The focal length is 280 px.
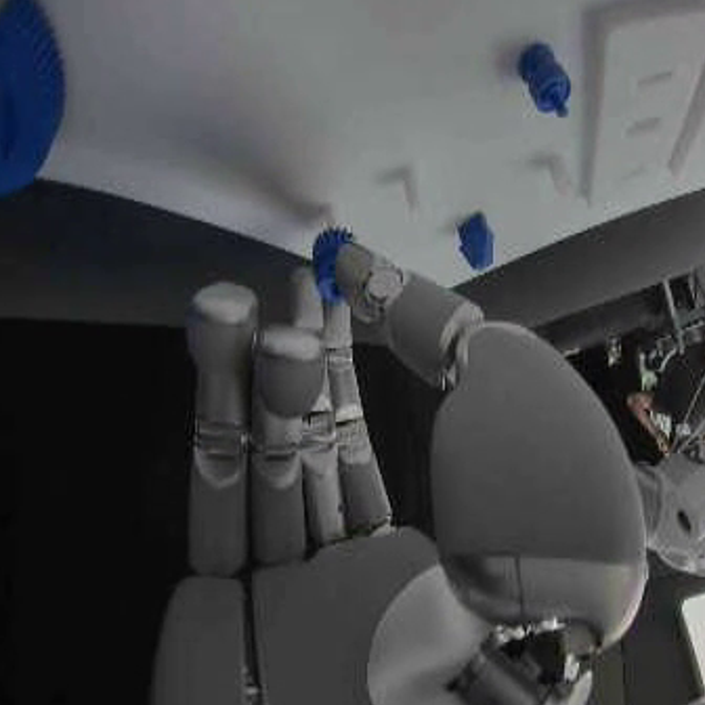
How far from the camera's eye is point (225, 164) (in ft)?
0.314

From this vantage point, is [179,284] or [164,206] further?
[179,284]

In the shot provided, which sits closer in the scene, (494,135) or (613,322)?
(494,135)

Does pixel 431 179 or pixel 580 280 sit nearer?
pixel 431 179

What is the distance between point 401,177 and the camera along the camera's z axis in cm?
11.9

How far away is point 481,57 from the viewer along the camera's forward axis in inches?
2.61

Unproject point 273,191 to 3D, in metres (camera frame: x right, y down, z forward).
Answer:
(-0.035, -0.055, 0.115)

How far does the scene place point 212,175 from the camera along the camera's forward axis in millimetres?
98

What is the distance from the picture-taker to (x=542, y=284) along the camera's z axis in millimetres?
295

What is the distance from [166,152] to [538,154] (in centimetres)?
15.7

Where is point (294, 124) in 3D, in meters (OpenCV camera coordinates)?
(-0.022, -0.063, 0.087)

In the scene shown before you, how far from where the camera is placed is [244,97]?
73 mm

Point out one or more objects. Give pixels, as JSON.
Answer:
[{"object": "small blue gear", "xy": [330, 252]}]

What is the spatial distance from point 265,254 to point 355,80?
10.5 cm

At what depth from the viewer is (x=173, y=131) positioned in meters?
0.076

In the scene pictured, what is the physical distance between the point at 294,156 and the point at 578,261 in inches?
11.72

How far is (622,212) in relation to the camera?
14.2 cm
